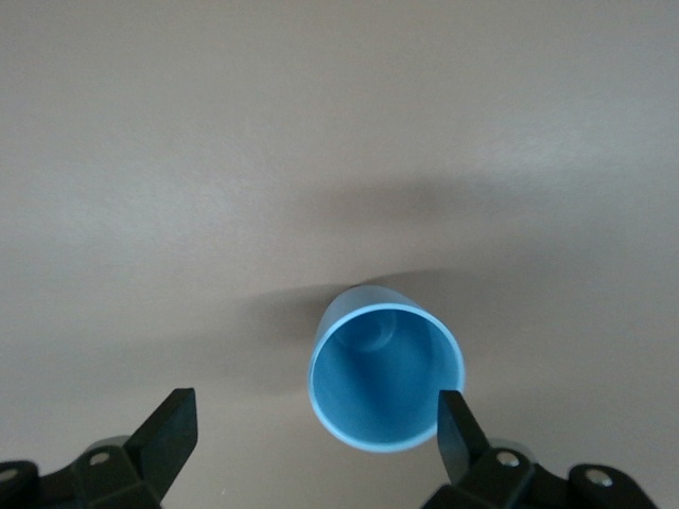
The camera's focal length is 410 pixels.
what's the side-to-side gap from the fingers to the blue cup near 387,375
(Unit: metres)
It comes to 0.039 m right.
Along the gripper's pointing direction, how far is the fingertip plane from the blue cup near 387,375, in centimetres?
Something like 9.8 cm.
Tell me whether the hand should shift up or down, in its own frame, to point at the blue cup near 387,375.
Go down.
